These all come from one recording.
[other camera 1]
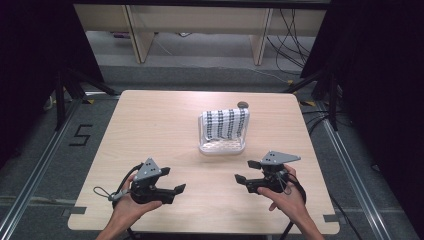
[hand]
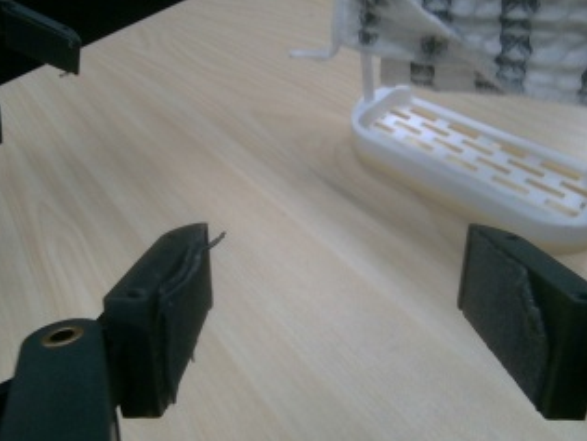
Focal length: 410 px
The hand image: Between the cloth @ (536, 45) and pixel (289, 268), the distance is 15.9cm.
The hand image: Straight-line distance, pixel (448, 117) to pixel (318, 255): 13.5cm.
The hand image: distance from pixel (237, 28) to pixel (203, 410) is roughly 40.0cm
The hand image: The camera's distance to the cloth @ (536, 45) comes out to 16.3cm.
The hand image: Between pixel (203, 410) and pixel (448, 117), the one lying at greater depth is pixel (448, 117).
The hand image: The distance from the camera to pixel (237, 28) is 45.0cm.
